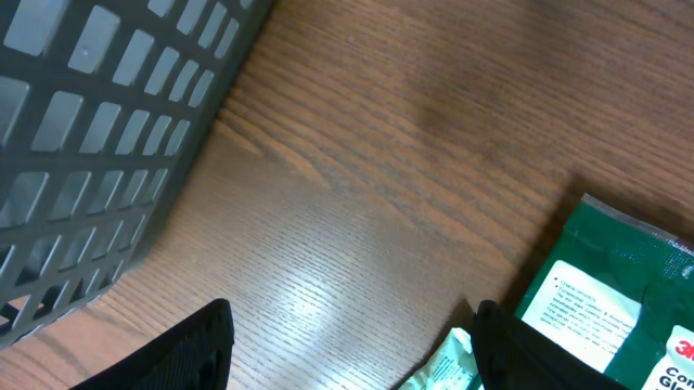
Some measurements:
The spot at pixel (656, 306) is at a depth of 8.0 inches.
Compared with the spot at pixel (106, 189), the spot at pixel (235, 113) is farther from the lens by 3.6 inches.
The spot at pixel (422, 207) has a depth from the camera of 10.4 inches.
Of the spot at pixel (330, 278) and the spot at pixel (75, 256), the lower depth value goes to the spot at pixel (75, 256).
